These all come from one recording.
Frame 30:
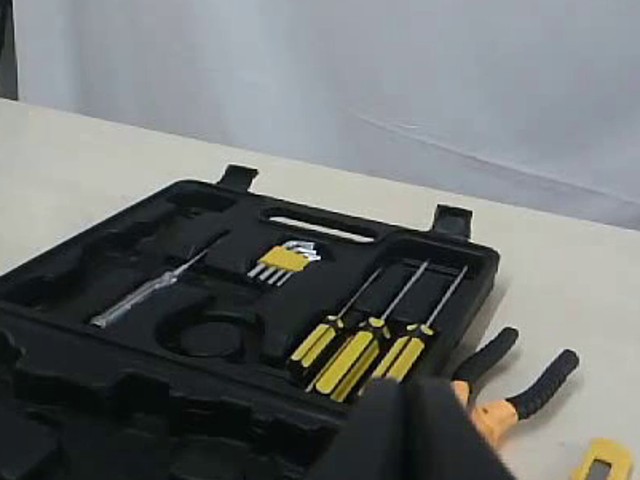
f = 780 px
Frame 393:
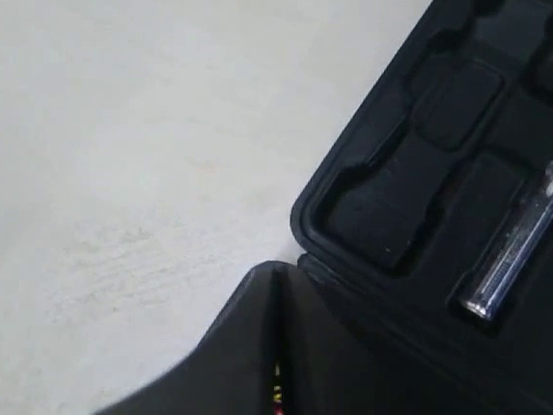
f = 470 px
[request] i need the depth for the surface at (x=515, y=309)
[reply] roughly 0.184 m
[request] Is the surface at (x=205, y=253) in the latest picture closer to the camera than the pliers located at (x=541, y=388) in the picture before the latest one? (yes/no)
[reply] yes
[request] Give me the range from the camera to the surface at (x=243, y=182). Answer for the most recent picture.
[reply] roughly 0.226 m
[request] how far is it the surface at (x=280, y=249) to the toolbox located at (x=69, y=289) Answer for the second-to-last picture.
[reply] roughly 0.141 m
